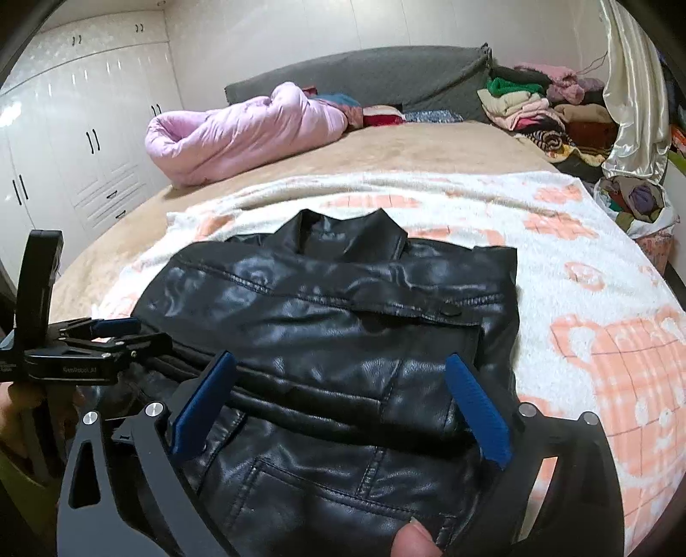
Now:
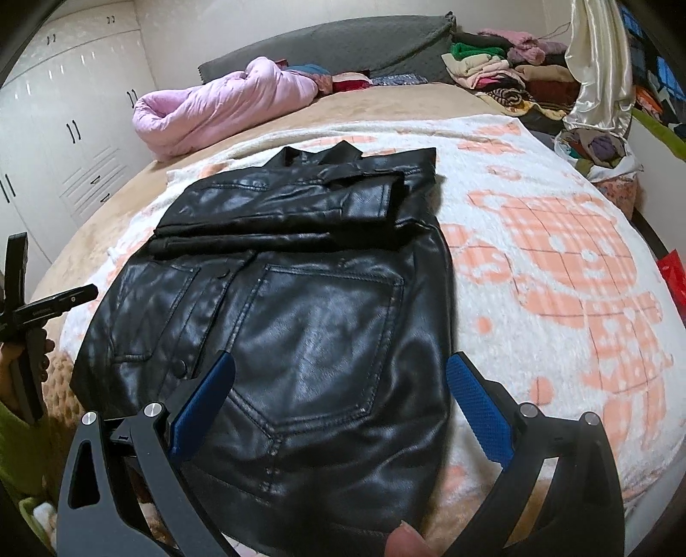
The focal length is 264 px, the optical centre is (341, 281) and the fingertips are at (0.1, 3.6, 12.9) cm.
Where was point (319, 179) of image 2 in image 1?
[346, 299]
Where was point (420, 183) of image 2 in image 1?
[500, 324]
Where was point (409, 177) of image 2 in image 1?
[484, 312]
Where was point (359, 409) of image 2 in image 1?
out of view
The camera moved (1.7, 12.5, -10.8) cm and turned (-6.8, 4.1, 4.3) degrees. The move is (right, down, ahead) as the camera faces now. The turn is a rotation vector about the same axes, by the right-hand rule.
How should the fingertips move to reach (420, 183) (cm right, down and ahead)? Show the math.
In image 1: (500, 324)
Lens distortion: too large to triangulate
Estimated depth ~ 29.7 cm
Right of the camera ~ 9.7 cm
Down from the camera ~ -12.0 cm
From the fingertips = (right, down, depth) - fingertips = (9.7, -12.0, 29.7) - (0.1, 3.6, 12.9) = (9.6, -15.6, 16.8) cm
Between the fingers? no
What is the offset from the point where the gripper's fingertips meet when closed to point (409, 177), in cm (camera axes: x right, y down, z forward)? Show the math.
In image 1: (484, 312)
Lens distortion: too large to triangulate
Estimated depth ~ 30.4 cm
Right of the camera ~ 8.5 cm
Down from the camera ~ -13.0 cm
From the fingertips = (right, down, depth) - fingertips = (8.5, -13.0, 30.4) - (0.1, 3.6, 12.9) = (8.4, -16.6, 17.5) cm
Between the fingers? no
